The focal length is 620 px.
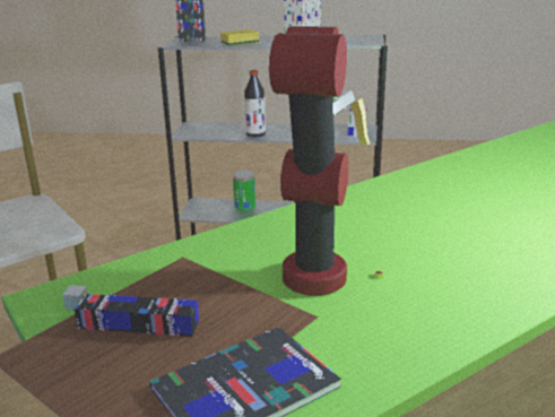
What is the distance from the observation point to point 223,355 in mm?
909

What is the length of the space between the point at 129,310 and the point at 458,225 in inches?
27.96

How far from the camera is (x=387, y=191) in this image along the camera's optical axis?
1480 mm

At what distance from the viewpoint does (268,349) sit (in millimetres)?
921

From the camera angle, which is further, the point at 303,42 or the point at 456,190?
the point at 456,190

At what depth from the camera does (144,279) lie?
3.707ft

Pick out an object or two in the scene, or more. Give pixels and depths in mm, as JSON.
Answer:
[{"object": "box", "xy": [137, 314], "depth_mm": 966}, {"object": "book", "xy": [242, 389], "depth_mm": 844}, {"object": "cube", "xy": [74, 296], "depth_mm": 1030}]

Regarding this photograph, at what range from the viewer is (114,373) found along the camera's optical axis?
2.933 feet

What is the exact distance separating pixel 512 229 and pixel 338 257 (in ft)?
1.33

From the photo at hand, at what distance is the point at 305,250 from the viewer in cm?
106.8

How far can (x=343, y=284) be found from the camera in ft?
3.58

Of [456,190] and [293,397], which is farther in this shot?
[456,190]

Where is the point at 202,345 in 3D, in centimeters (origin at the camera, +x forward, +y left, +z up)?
(95.3, 11.5, -21.1)

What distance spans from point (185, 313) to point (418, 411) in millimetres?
1087

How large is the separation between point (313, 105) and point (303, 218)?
209mm

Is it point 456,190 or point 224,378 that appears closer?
point 224,378

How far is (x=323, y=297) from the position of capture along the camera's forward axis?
1072 mm

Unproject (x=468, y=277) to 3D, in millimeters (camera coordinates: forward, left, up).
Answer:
(1127, -339, -123)
